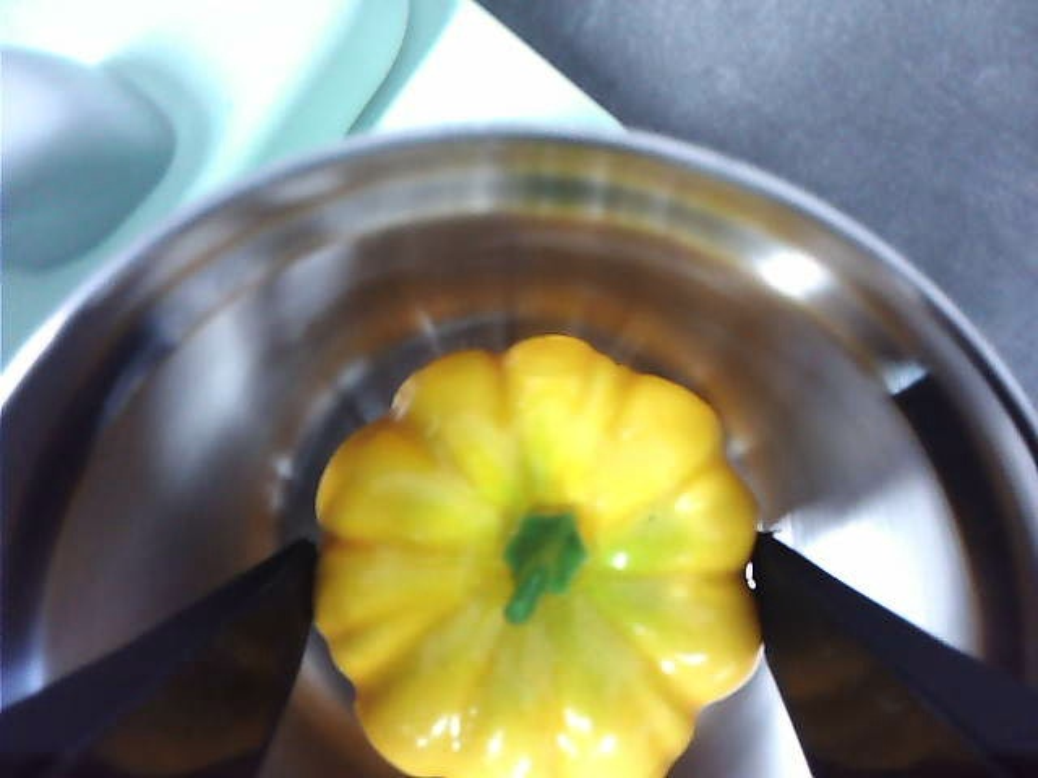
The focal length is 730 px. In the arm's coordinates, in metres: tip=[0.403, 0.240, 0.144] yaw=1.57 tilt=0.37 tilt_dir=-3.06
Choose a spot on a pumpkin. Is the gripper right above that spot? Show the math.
Pumpkin: pixel (536, 470)
Spot straight below the gripper: (537, 562)
Error right in the image ≈ 0.000 m
Error up in the image ≈ 0.017 m
Image right, in the arm's axes = (cos(yaw), sin(yaw)) = (cos(1.57), sin(1.57)) = (0.001, 1.000)
Image up, in the arm's axes = (-sin(yaw), cos(yaw)) = (-1.000, 0.001)
Move = error right · image right + error up · image up = 0.000 · (0.001, 1.000) + 0.017 · (-1.000, 0.001) = (-0.017, 0.000) m
Goal = tip + move = (0.403, 0.240) + (-0.017, 0.000) = (0.386, 0.240) m
Length of the move = √((-0.017)² + 0.000²) = 0.017 m
Lined up (within 0.02 m)? 0.017 < 0.02, so yes
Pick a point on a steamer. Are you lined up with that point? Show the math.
Steamer: pixel (536, 162)
Spot straight below the gripper: (537, 562)
Error right in the image ≈ -0.001 m
Error up in the image ≈ 0.060 m
Image right, in the arm's axes = (cos(yaw), sin(yaw)) = (cos(1.57), sin(1.57)) = (0.001, 1.000)
Image up, in the arm's axes = (-sin(yaw), cos(yaw)) = (-1.000, 0.001)
Move = error right · image right + error up · image up = -0.001 · (0.001, 1.000) + 0.060 · (-1.000, 0.001) = (-0.060, -0.001) m
Goal = tip + move = (0.403, 0.240) + (-0.060, -0.001) = (0.343, 0.239) m
Length of the move = √((-0.060)² + (-0.001)²) = 0.060 m
Lined up (within 0.02 m)? 0.060 ≥ 0.02, so no
